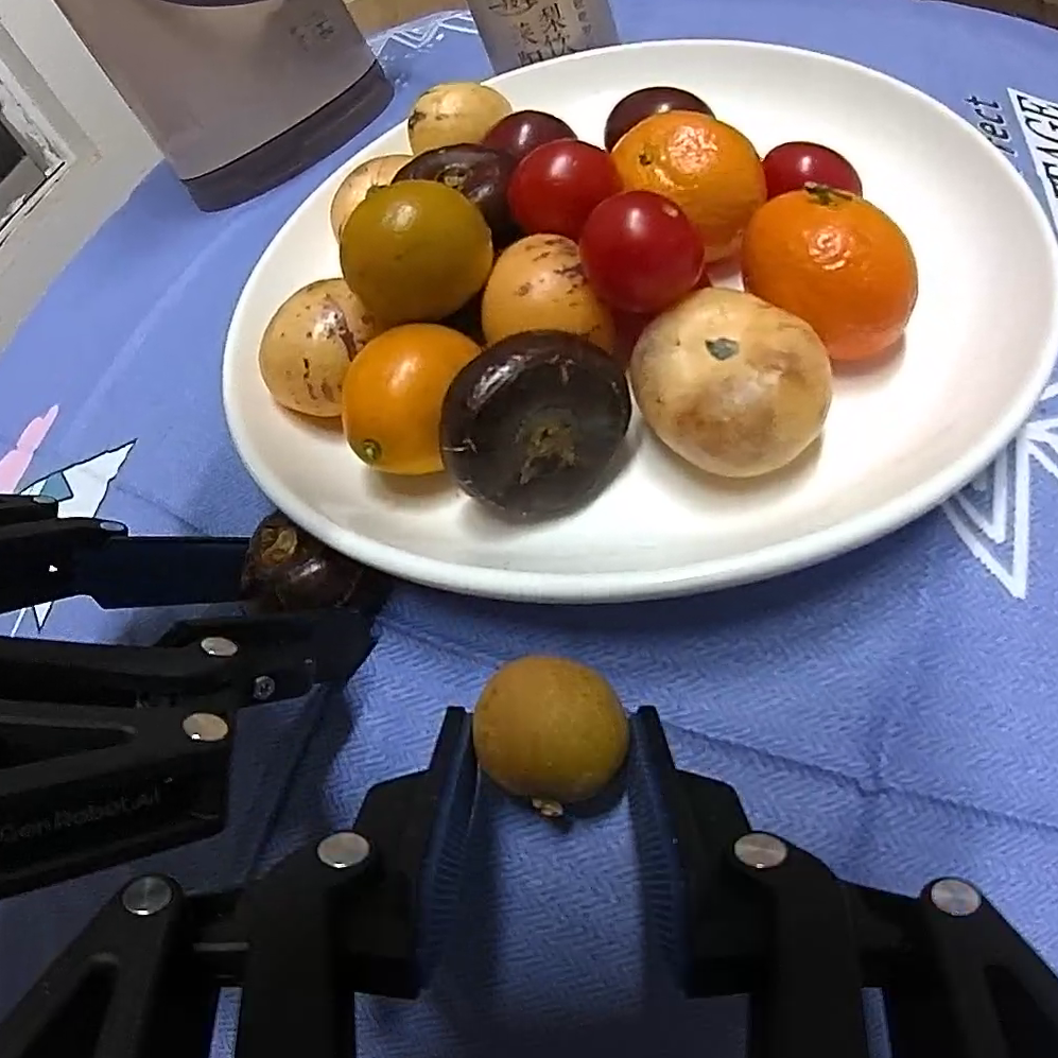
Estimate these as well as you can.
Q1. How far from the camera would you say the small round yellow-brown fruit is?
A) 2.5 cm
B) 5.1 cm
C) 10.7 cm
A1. C

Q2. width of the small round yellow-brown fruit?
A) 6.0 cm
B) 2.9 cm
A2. B

